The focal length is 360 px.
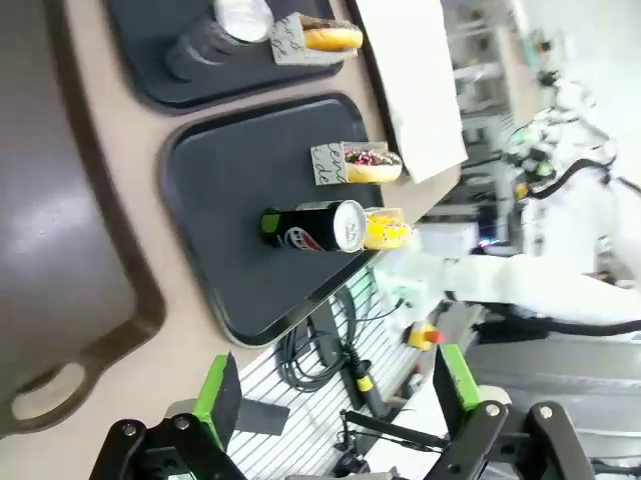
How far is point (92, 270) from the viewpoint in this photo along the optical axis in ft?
0.896

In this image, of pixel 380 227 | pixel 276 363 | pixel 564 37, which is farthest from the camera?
pixel 564 37

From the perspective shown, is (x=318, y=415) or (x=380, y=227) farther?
(x=318, y=415)

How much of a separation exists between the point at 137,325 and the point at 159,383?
70 mm

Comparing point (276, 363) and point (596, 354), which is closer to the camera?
point (276, 363)

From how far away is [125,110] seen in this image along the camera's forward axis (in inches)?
11.37

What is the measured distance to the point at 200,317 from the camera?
0.360 metres

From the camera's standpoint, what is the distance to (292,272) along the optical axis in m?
0.457

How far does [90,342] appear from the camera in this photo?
269 mm

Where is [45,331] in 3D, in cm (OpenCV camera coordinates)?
(-23.2, 7.3, 23.8)

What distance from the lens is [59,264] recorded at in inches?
9.84

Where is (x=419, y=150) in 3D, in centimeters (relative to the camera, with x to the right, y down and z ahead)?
(18.7, -17.9, 65.2)

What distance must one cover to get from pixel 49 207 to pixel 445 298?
2.846 ft

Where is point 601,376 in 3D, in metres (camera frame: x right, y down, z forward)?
(2.618, 1.224, 2.486)

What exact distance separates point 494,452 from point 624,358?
12.624 feet

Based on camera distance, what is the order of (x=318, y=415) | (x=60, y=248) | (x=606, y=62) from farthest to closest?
(x=606, y=62)
(x=318, y=415)
(x=60, y=248)

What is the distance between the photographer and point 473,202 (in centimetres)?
248.6

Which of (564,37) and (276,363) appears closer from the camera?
(276,363)

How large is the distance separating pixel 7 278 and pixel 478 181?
269.6 cm

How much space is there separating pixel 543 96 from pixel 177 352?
10.382 ft

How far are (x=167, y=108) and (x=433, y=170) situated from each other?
0.553 metres

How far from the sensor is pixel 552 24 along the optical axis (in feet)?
8.426

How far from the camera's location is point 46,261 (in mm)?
241
